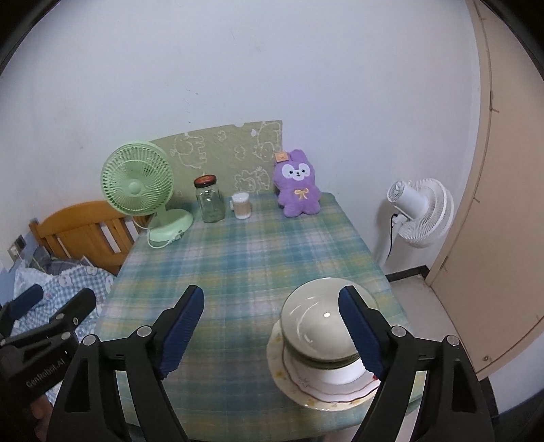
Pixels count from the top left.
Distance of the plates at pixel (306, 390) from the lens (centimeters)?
22.6 cm
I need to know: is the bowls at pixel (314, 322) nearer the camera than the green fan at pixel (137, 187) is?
yes
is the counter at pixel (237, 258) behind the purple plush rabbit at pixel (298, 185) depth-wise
no
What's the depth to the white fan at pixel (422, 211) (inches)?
24.8 in
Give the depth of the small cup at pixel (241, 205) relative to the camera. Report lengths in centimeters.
63.8 cm
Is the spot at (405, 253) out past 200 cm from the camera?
no
